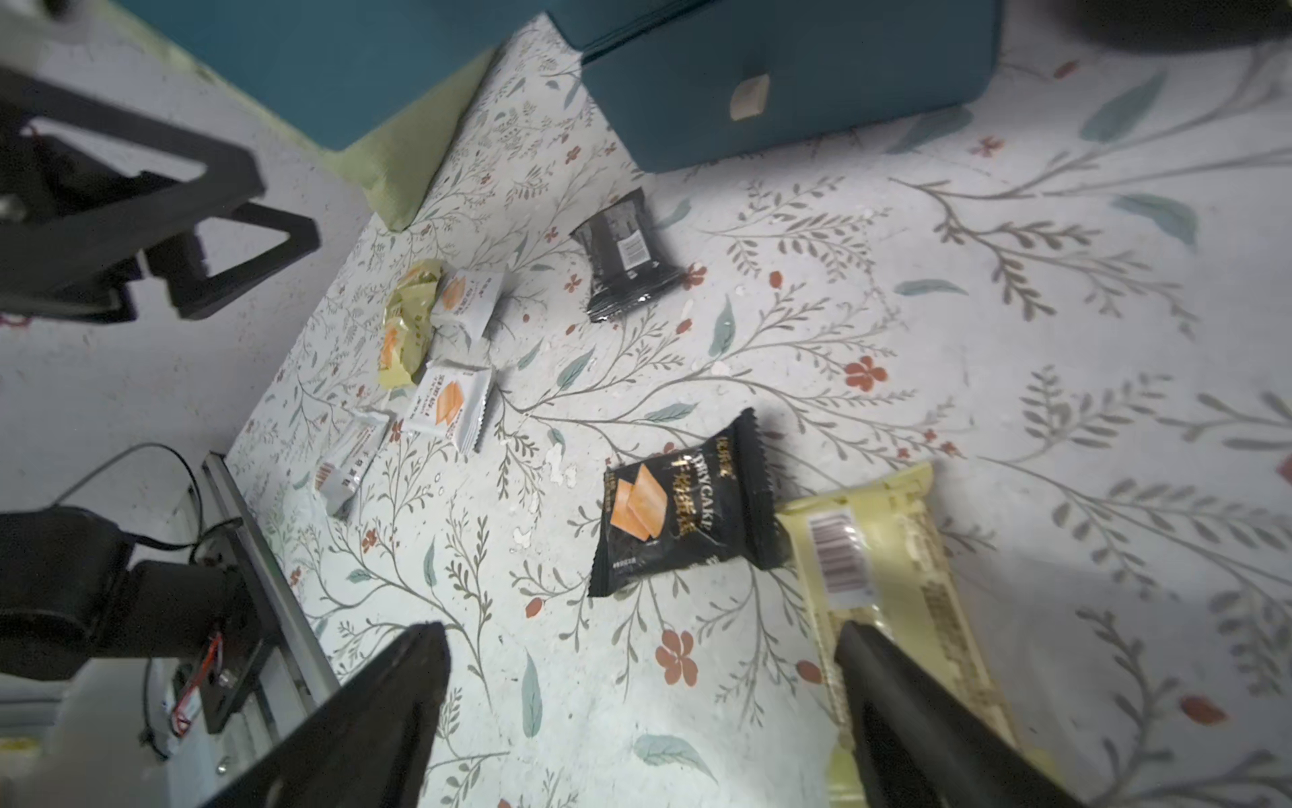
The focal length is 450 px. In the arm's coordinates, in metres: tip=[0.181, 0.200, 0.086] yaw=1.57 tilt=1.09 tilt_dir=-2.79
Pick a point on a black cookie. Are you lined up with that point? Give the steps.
Black cookie: at (682, 507)
Where the gripper would land if lowered straight down: (774, 664)
Offset right in the picture ~ -0.023 m
Offset up in the picture ~ 0.050 m
Picture right, in the arm's axes = (cos(yaw), sin(yaw)) = (cos(1.57), sin(1.57)) = (0.001, 1.000)
Picture up, in the arm's axes = (-sin(yaw), cos(yaw)) = (-1.000, 0.001)
Move = offset right * picture right + offset up * picture up = -0.023 * (0.001, 1.000) + 0.050 * (-1.000, 0.001) = (-0.050, -0.023) m
New position = tip + move = (0.181, 0.200) + (-0.050, -0.023) = (0.131, 0.177) m
Distance to move = sqrt((-0.050)**2 + (-0.023)**2) = 0.055 m
Lined up (within 0.02 m)? 0.055 >= 0.02, so no
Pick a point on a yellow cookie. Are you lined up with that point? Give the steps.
Yellow cookie: at (880, 559)
Where the gripper would land if lowered straight down: (774, 664)
Offset right in the picture ~ 0.042 m
Offset up in the picture ~ 0.026 m
Picture right, in the arm's axes = (cos(yaw), sin(yaw)) = (cos(1.57), sin(1.57)) = (0.001, 1.000)
Picture up, in the arm's axes = (-sin(yaw), cos(yaw)) = (-1.000, 0.001)
Move = offset right * picture right + offset up * picture up = 0.042 * (0.001, 1.000) + 0.026 * (-1.000, 0.001) = (-0.026, 0.042) m
New position = tip + move = (0.181, 0.200) + (-0.026, 0.042) = (0.155, 0.242) m
Distance to move = sqrt((-0.026)**2 + 0.042**2) = 0.049 m
Lined up (within 0.02 m)? 0.049 >= 0.02, so no
